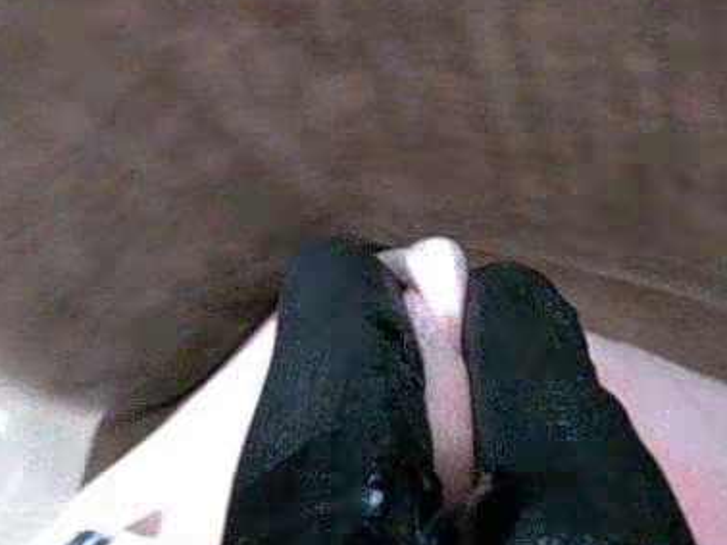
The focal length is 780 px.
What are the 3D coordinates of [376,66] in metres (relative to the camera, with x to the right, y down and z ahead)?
(0.007, -0.119, 0.443)

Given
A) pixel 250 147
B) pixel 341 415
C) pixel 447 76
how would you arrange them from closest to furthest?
pixel 341 415 < pixel 447 76 < pixel 250 147

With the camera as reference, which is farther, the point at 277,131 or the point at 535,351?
the point at 277,131

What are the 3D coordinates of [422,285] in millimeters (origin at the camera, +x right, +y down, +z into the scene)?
(6, 1, 86)

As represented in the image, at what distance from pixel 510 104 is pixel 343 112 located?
11.0cm

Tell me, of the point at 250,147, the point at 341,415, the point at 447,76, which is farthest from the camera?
the point at 250,147

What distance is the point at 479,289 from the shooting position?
0.083 metres

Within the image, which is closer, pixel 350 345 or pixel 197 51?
pixel 350 345

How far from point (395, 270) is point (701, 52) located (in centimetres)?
30.4

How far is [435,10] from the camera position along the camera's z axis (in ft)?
1.316

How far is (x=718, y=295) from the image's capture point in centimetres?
47.6

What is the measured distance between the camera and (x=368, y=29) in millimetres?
429

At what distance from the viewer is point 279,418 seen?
0.215 ft

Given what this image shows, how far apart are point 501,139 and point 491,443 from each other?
0.395 m

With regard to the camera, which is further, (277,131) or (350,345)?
(277,131)

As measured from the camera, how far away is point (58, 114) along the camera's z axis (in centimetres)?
49.7

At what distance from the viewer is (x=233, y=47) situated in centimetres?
47.0

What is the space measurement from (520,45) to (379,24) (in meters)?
0.081

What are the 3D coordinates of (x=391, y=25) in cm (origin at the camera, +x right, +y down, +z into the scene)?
(1.5, -13.5, 42.0)

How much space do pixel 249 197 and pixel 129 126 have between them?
9.5 centimetres

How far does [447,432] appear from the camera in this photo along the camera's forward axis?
69 millimetres

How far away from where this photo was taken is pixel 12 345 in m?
0.560
